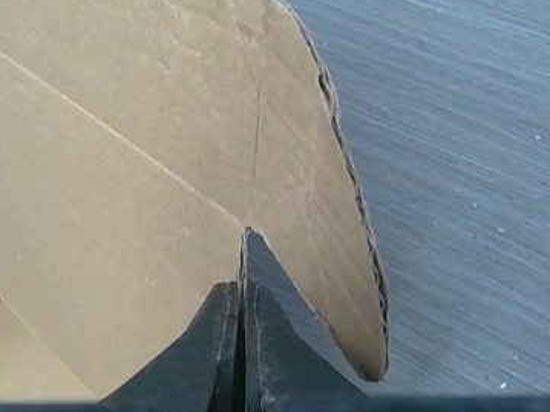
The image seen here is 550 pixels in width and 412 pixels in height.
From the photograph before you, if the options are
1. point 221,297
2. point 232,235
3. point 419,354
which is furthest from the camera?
point 419,354

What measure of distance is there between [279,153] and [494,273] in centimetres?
26.9

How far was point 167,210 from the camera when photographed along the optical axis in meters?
0.17

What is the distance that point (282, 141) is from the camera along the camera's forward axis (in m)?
0.12

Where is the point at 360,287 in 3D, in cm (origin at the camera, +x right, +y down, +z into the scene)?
(1.8, 1.7, 13.0)

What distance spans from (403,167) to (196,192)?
0.25 m

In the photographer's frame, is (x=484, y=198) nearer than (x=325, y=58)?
Yes

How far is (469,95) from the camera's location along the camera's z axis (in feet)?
1.30

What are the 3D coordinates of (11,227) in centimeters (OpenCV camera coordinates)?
(-12.1, 1.0, 27.1)

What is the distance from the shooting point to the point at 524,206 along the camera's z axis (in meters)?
0.37

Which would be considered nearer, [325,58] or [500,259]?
[500,259]

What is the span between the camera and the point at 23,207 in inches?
9.84

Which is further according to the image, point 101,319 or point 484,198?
point 484,198

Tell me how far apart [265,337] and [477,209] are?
0.30m

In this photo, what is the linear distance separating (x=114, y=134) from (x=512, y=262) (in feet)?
0.88

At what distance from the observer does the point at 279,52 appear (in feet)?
0.38

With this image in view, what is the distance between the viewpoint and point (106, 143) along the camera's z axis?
18.1 centimetres

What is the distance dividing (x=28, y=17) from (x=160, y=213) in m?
0.07

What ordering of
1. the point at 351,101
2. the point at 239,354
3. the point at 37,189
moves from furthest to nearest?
the point at 351,101, the point at 37,189, the point at 239,354

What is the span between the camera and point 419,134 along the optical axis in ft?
1.29

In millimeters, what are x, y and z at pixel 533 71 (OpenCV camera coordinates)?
(165, -86, 391)

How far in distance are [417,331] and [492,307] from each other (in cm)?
4.5

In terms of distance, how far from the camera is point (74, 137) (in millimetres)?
193
